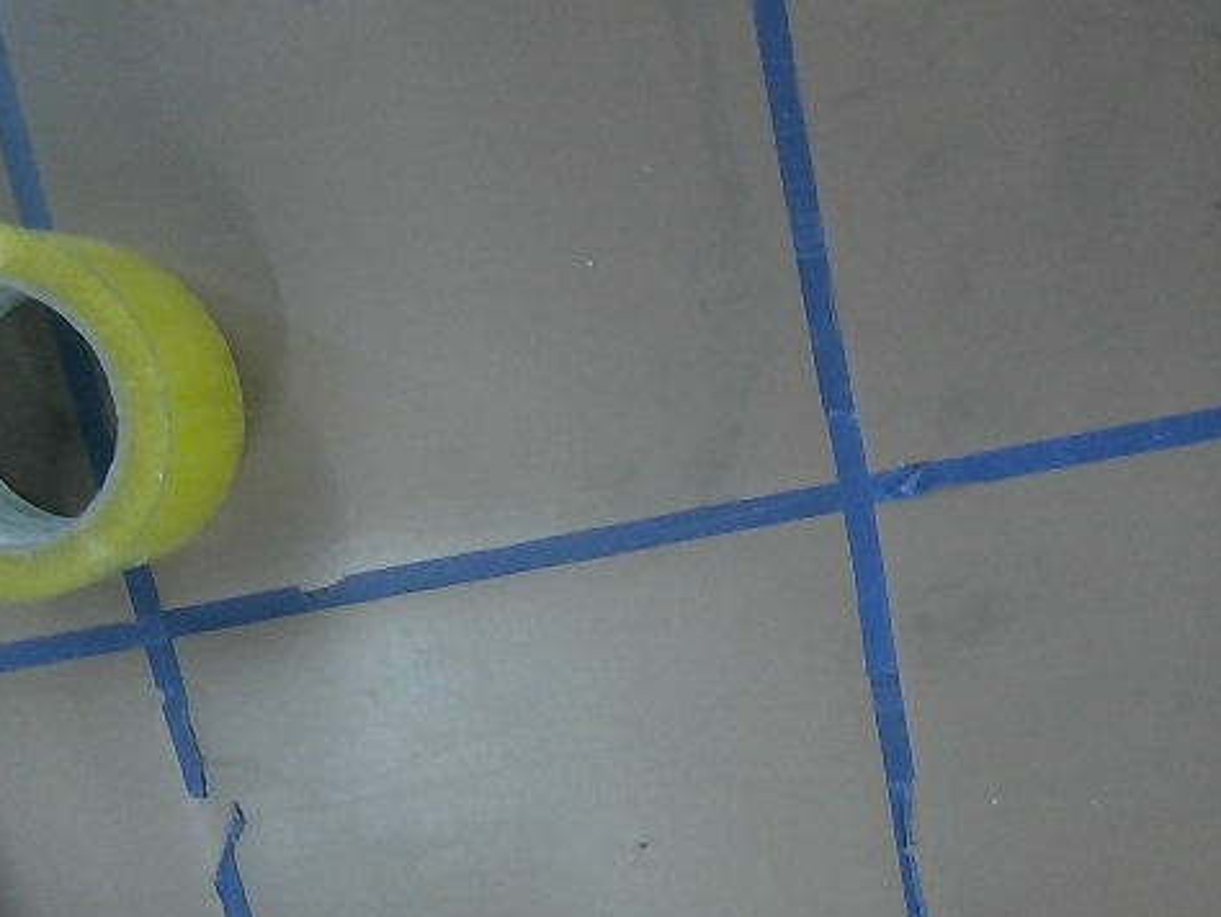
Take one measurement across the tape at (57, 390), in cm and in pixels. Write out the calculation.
True size ≈ 10.6 cm
Opposite edges: (57, 235), (57, 593)
Size in pixels = 593 − 235 = 358 px
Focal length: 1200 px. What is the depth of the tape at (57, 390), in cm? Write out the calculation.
Distance from the camera = focal length × true size ÷ size in pixels = 1200 × 10.6 ÷ 358 = 35.5 cm
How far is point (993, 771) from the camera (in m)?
0.410
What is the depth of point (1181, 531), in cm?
38.8
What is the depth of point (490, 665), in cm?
41.2
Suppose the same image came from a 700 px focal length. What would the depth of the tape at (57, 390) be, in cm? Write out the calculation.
Distance from the camera = focal length × true size ÷ size in pixels = 700 × 10.6 ÷ 358 = 20.7 cm
